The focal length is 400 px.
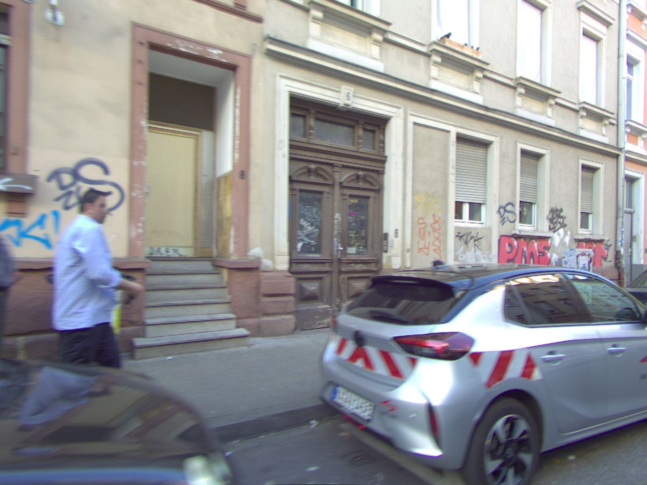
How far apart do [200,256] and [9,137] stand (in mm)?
2814

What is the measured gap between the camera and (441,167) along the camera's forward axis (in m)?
8.03

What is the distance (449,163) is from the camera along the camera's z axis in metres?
8.12

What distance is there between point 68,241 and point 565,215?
37.2 ft

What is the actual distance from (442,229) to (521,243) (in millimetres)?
2679

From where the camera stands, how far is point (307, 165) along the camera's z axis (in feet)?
21.4

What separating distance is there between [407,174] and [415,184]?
248 millimetres

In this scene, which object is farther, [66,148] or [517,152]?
[517,152]

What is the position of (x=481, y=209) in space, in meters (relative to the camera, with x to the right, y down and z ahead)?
(3.55, -0.71, 8.99)

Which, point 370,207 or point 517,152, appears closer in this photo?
point 370,207

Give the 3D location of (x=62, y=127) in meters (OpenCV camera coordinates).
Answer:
(-3.05, -1.29, 4.64)

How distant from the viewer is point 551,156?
10089mm

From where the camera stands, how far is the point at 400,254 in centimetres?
746

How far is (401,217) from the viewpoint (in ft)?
24.3

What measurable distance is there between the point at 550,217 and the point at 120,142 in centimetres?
975

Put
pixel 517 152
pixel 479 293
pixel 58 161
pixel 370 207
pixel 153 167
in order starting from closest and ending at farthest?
pixel 479 293
pixel 58 161
pixel 153 167
pixel 370 207
pixel 517 152

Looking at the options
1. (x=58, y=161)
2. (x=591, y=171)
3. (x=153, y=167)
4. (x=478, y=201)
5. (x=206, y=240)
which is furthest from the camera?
(x=591, y=171)

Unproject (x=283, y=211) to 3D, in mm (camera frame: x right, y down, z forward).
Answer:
(-623, -453, 6140)

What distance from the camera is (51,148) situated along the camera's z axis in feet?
15.0

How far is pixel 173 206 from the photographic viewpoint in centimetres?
628

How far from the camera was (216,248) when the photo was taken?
657 cm

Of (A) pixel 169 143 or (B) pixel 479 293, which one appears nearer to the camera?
(B) pixel 479 293

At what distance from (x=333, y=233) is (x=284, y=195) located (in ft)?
3.82
